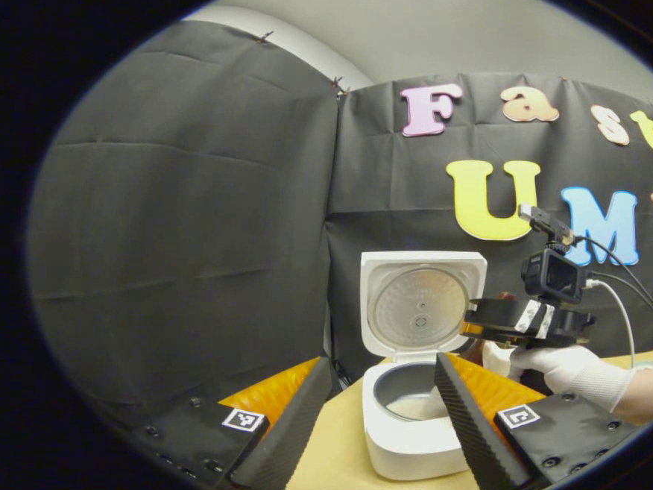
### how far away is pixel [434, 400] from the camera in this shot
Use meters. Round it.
0.38 meters

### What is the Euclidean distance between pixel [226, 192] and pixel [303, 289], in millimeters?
503 millimeters

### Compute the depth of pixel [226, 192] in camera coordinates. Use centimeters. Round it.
69 centimeters

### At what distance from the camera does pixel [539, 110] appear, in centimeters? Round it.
52 centimeters

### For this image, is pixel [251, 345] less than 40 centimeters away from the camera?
No

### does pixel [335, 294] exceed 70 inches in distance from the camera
No

